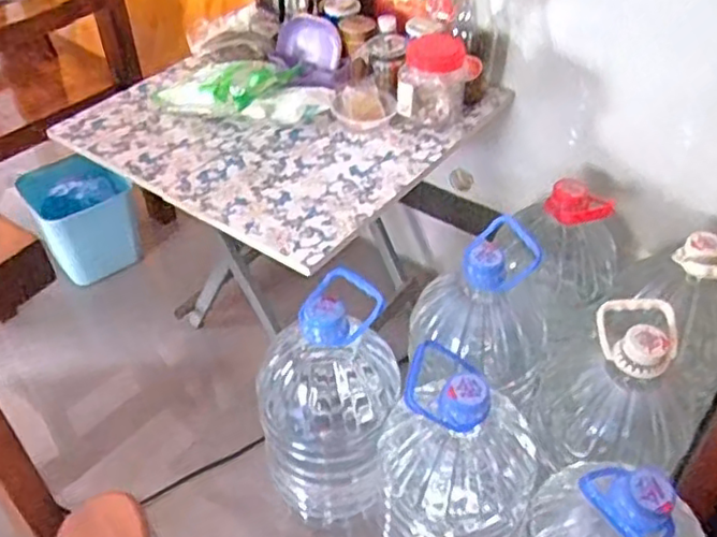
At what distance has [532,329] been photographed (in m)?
1.167

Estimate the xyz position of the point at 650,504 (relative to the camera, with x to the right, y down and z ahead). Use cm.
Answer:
(33.6, 27.1, 82.2)

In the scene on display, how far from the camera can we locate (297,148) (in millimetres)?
1170

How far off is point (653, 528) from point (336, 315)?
0.480 meters

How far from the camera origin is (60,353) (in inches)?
71.12

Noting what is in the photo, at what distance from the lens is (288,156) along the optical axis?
3.799ft

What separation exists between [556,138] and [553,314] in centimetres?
33.5

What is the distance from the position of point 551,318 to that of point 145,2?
3.751 ft

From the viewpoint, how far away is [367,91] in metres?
1.218

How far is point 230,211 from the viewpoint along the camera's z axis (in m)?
1.051

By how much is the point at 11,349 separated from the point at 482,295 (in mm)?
1242

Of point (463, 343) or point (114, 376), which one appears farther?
point (114, 376)

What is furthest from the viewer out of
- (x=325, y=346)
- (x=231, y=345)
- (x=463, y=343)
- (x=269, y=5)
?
(x=231, y=345)

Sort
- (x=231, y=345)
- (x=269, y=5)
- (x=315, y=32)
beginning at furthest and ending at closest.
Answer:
(x=231, y=345), (x=269, y=5), (x=315, y=32)

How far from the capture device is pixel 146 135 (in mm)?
1201

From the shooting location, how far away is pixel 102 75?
65.63 inches

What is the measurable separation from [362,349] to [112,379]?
41.35 inches

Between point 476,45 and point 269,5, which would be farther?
point 269,5

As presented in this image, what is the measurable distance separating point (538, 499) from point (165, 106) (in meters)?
0.867

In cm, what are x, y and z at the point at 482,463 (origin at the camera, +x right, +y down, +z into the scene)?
(16.5, 26.0, 95.5)

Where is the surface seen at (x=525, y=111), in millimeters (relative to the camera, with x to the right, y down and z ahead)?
(302, -285, 1296)

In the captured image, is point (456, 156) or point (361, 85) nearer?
point (361, 85)

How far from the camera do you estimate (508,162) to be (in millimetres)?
1371
